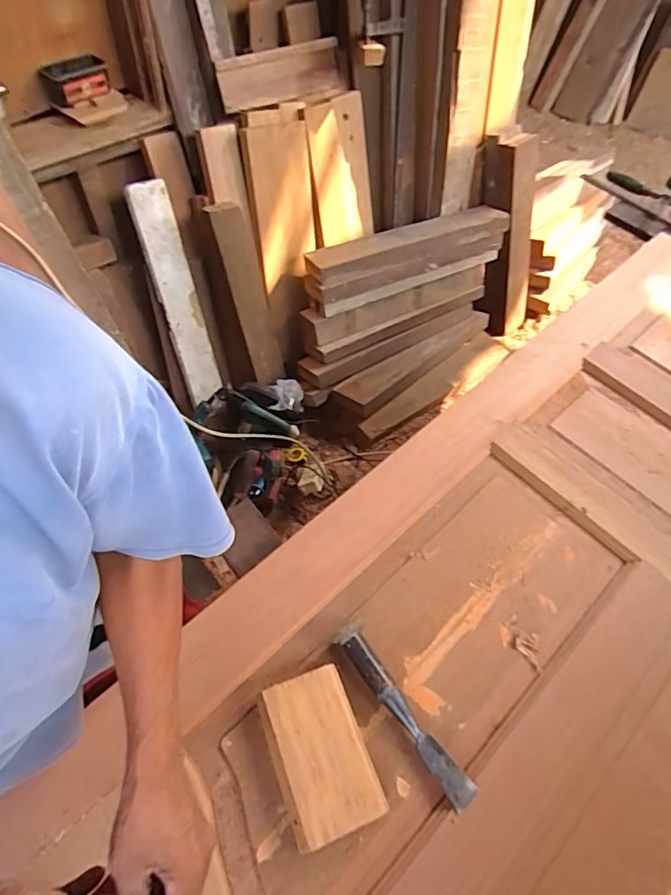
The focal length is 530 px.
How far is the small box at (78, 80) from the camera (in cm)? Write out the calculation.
Edges: (44, 90), (107, 68)
Actual size ≈ 15.7 cm
Size in pixels = √((107 - 44)² + (90 - 68)²) = 67 px
Depth = focal length · actual size / size in pixels = 530 · 15.7 / 67 = 124.2 cm
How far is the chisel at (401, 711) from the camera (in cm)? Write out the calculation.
Edges: (344, 631), (469, 804)
Actual size ≈ 26.4 cm
Size in pixels = √((469 - 344)² + (804 - 631)²) = 213 px
Depth = focal length · actual size / size in pixels = 530 · 26.4 / 213 = 65.7 cm
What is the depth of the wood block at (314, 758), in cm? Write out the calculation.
Edges: (286, 680), (345, 836)
Actual size ≈ 19.8 cm
Size in pixels = √((345 - 286)² + (836 - 680)²) = 167 px
Depth = focal length · actual size / size in pixels = 530 · 19.8 / 167 = 62.8 cm
